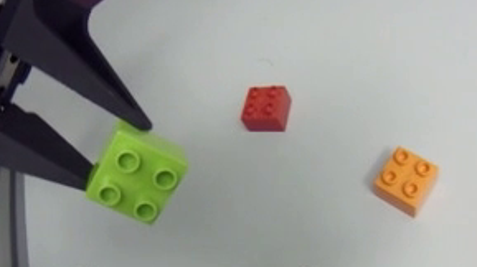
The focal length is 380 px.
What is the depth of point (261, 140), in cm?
29.2
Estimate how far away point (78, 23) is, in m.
0.175
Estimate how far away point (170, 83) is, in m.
0.379
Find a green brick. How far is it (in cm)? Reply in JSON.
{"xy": [139, 170], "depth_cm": 14.2}
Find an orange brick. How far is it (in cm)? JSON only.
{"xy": [406, 178], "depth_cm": 20.3}
